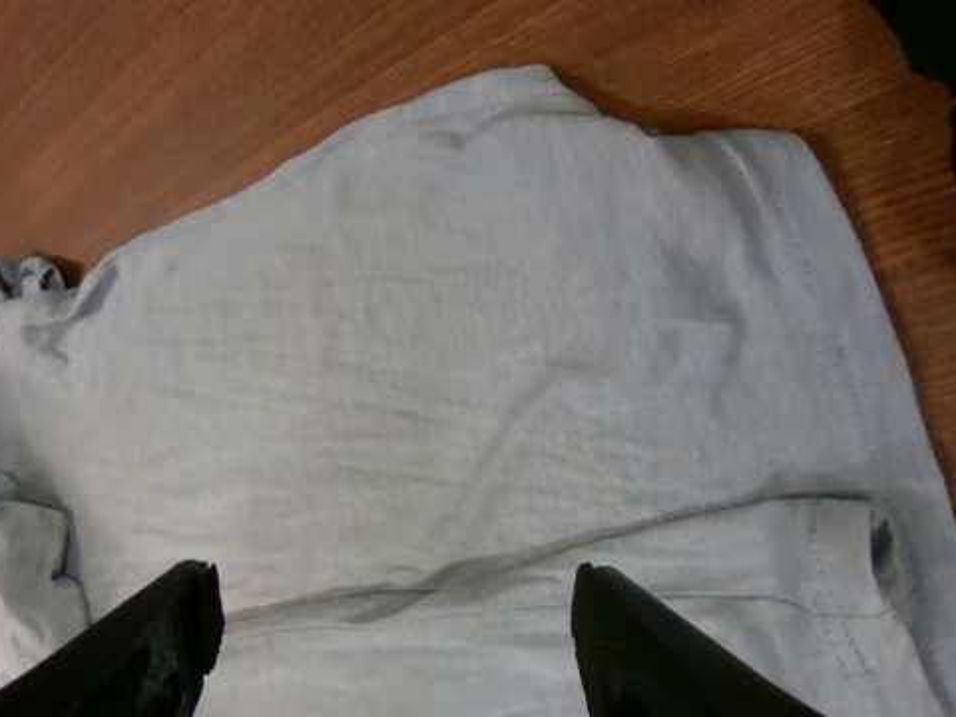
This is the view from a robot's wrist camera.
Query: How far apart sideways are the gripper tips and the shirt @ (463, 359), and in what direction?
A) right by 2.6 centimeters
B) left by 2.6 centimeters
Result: A
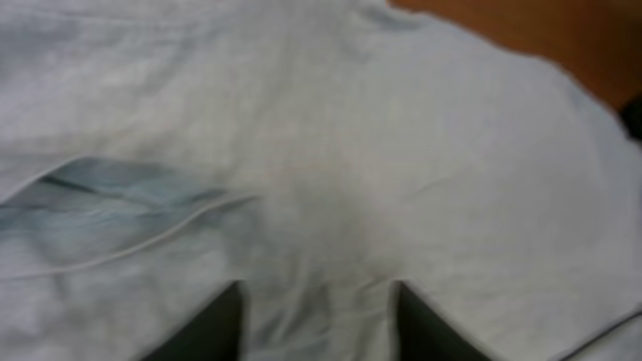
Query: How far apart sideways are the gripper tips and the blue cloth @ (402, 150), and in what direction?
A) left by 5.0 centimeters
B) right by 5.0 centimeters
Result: B
